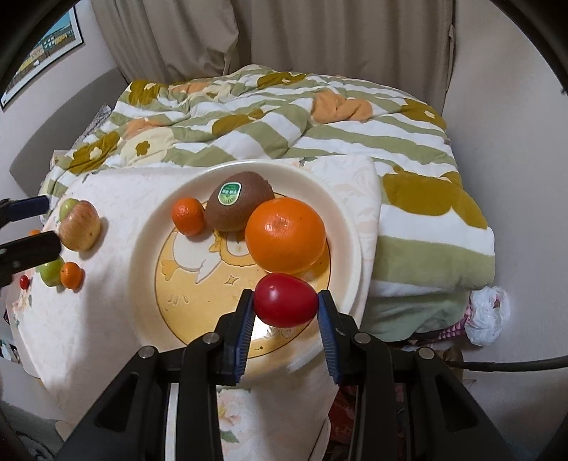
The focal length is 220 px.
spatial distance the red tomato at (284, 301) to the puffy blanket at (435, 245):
12 inches.
